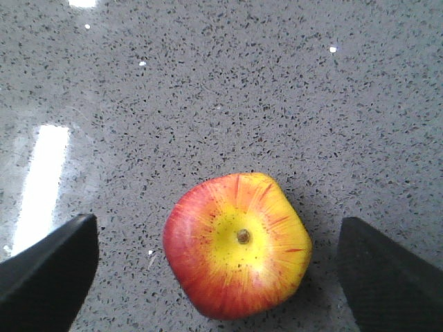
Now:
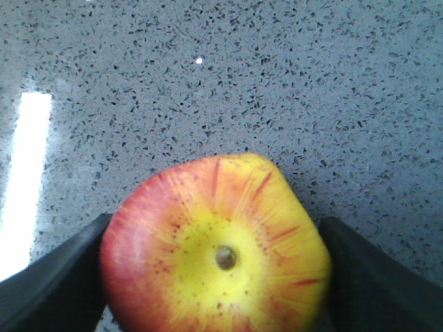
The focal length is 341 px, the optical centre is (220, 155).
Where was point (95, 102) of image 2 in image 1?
[144, 136]
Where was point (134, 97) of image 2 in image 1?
[172, 133]
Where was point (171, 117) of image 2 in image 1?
[198, 147]
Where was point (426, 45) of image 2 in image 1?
[385, 99]
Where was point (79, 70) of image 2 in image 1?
[134, 113]
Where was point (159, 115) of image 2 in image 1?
[189, 146]
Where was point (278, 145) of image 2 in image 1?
[275, 169]
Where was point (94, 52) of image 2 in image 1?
[144, 100]
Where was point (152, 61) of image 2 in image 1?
[185, 108]
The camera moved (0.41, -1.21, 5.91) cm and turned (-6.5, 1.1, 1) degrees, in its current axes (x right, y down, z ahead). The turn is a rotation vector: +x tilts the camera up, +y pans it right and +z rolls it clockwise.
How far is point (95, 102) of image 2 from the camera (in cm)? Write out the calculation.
Match in image 1: (144, 136)
Lens distortion: small
Corrected for the turn = (144, 136) rotated by (6.5, -1.1, -1) degrees = (135, 98)
Parallax in x = 135 - 95 = 40 px
Pixels from centre = 135 - 220 = -85 px
Depth = (focal length × move right - pixels from centre × move ahead) / parallax = (341 × 0.41 - (-85) × 5.91) / 40 = (139.81 - (-502.35)) / 40 = 642.16 / 40 = 16.1 cm
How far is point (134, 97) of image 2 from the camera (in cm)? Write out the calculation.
Match in image 1: (172, 133)
Lens distortion: small
Corrected for the turn = (172, 133) rotated by (6.5, -1.1, -1) degrees = (164, 94)
Parallax in x = 164 - 134 = 30 px
Pixels from centre = 164 - 220 = -56 px
Depth = (focal length × move right - pixels from centre × move ahead) / parallax = (341 × 0.41 - (-56) × 5.91) / 30 = (139.81 - (-330.96)) / 30 = 470.77 / 30 = 15.7 cm
